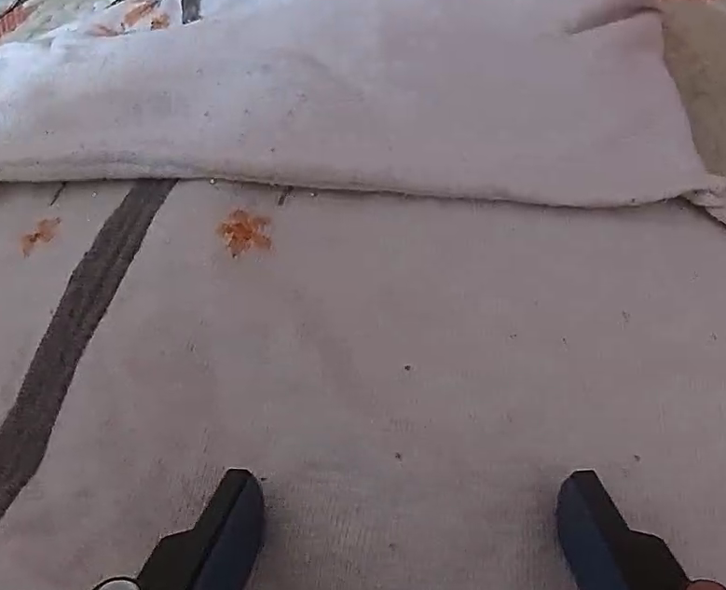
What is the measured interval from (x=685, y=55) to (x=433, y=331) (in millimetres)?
224

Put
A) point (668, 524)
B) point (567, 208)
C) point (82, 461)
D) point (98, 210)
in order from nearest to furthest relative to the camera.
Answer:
1. point (668, 524)
2. point (82, 461)
3. point (567, 208)
4. point (98, 210)

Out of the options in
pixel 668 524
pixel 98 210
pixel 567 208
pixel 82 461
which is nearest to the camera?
pixel 668 524

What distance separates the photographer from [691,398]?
126mm

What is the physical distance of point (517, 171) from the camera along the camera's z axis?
173 mm

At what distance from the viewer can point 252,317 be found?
0.490ft

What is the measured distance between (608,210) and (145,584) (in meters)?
0.16

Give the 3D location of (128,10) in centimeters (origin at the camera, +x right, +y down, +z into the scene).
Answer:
(-16.2, -19.4, 33.3)

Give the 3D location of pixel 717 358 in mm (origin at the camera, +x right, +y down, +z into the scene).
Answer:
(94, 16, 132)

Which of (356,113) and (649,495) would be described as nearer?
(649,495)

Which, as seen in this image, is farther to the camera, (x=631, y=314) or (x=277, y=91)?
(x=277, y=91)

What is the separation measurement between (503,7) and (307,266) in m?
0.16

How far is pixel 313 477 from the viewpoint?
0.12 metres

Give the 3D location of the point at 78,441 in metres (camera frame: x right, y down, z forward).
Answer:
(-0.074, 0.037, 0.133)

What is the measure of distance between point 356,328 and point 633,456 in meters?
0.07

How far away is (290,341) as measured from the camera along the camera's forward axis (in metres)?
0.14

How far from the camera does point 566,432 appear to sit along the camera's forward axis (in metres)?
0.12

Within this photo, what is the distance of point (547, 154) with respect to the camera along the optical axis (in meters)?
0.18

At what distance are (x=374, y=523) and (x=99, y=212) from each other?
146 millimetres

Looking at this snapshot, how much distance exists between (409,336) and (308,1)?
0.647 ft

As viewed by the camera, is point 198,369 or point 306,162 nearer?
point 198,369

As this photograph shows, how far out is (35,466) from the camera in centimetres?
12.9

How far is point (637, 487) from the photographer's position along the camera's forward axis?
113 mm
